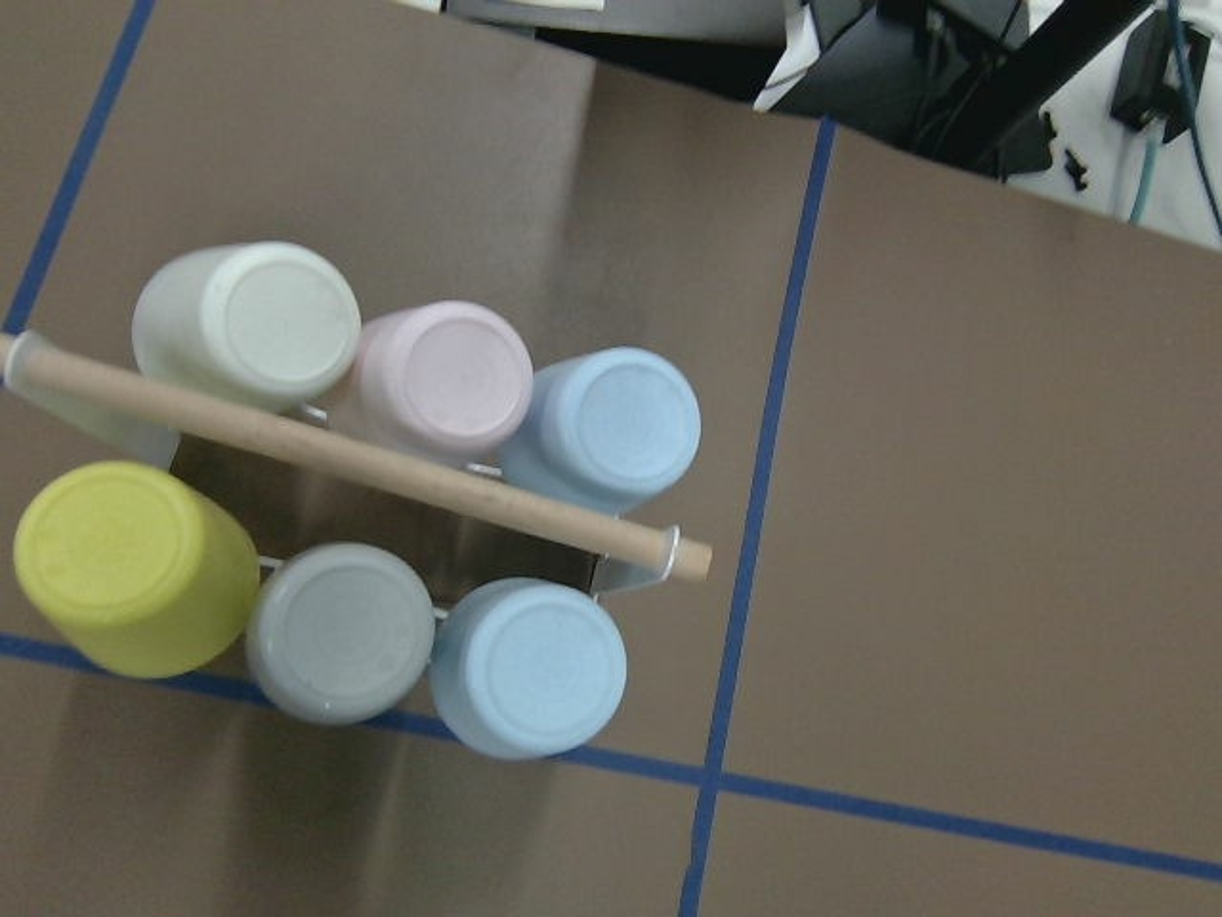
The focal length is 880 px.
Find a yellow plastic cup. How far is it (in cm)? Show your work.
Location: (142, 572)
Opposite edges: (72, 643), (197, 494)
Size in pixels = sqrt((197 - 72)**2 + (643 - 494)**2) = 194 px
Physical size ~ 6.6 cm
Depth = focal length * physical size / size in pixels = 880 * 6.6 / 194 = 29.9 cm
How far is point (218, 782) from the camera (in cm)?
42.1
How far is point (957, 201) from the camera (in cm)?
56.0
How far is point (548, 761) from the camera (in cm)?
45.1
